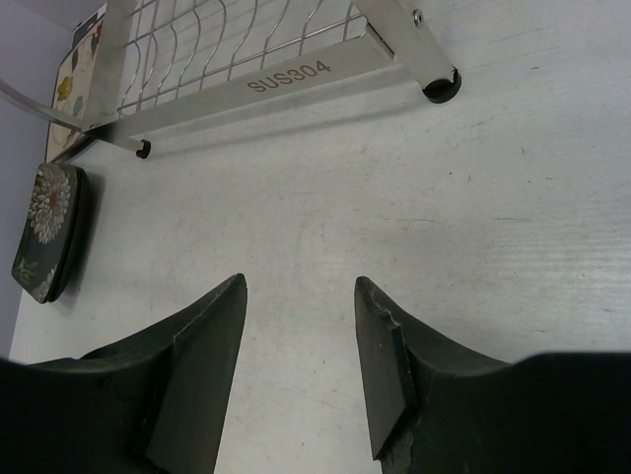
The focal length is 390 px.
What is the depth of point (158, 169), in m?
0.453
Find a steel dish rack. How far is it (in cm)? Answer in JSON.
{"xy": [178, 61], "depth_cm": 46.2}
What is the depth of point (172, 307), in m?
0.389
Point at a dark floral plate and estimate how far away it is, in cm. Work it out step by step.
Position in the image: (44, 262)
Edge pixels: (36, 299), (70, 165)
Span in pixels = sqrt((70 - 36)^2 + (299 - 165)^2) = 138 px
True span ≈ 19.4 cm
Depth = focal length * true span / span in pixels = 390 * 19.4 / 138 = 54.8 cm
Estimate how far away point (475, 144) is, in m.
0.225
